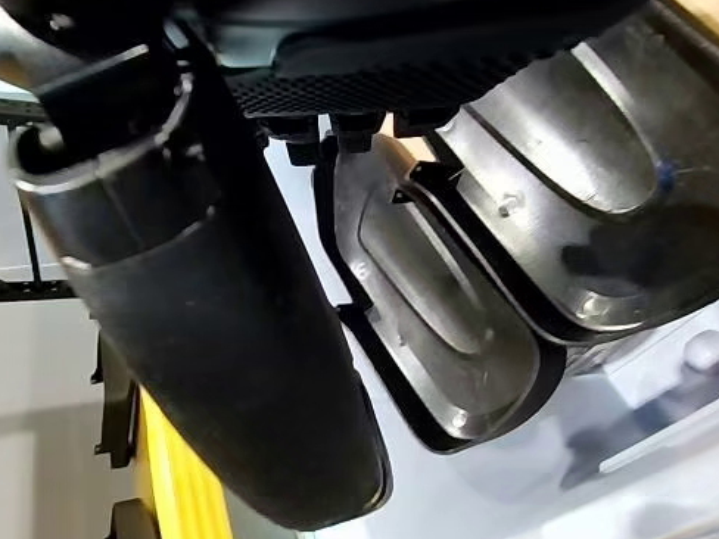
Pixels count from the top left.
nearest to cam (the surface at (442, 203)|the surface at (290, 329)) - the surface at (290, 329)
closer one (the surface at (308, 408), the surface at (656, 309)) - the surface at (308, 408)
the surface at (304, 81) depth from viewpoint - 63 mm
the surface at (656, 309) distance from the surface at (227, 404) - 249 mm
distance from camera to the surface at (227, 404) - 68 mm
